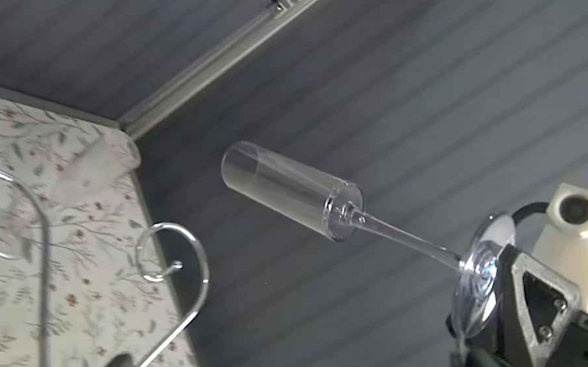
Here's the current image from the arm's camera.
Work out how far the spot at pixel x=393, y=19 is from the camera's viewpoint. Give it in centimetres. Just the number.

79.3

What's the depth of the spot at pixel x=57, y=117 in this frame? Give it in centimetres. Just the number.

78.6

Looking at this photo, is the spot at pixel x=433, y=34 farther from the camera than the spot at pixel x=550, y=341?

yes

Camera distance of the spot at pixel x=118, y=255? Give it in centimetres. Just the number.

76.6

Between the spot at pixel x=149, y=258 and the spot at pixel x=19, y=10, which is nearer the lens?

spot at pixel x=19, y=10

